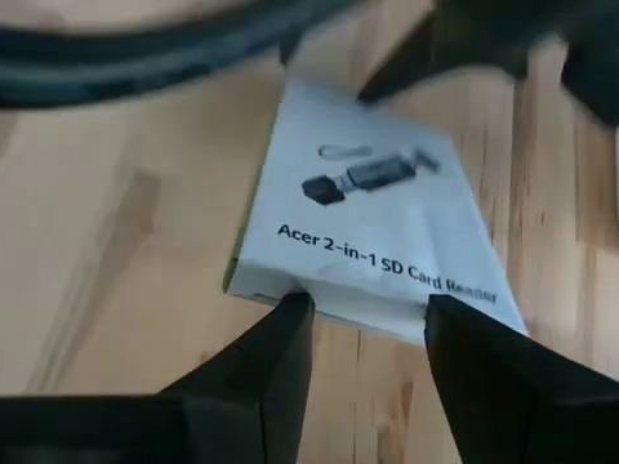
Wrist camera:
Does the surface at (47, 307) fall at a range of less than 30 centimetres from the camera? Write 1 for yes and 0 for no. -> 1
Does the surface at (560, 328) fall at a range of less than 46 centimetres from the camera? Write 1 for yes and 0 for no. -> 1
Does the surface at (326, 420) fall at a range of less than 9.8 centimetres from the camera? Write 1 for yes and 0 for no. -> 0
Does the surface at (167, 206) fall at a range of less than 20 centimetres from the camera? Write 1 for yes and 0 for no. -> 1
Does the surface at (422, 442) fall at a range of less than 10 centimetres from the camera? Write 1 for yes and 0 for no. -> 0
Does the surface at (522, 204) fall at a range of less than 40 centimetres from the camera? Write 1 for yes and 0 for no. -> 1
